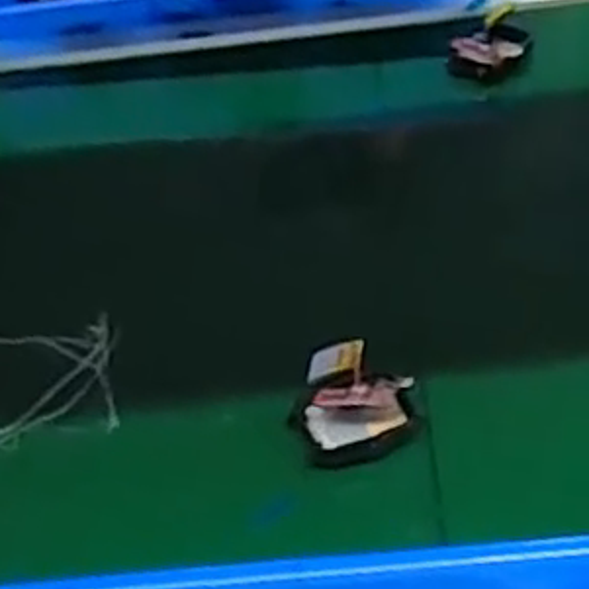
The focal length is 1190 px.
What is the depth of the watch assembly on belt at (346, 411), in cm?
47.1
